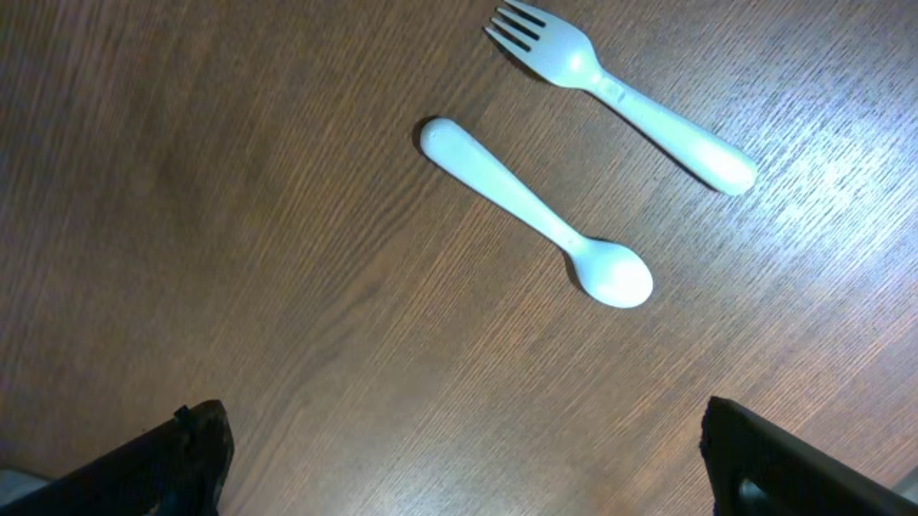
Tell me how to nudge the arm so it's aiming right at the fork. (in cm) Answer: 5 centimetres right and 7 centimetres up
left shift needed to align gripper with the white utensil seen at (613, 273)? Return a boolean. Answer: False
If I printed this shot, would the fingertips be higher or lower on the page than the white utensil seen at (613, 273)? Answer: Lower
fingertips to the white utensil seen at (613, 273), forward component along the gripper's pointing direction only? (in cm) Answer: 16 centimetres
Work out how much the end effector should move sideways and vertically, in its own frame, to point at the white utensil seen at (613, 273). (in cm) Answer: 9 centimetres right and 5 centimetres down
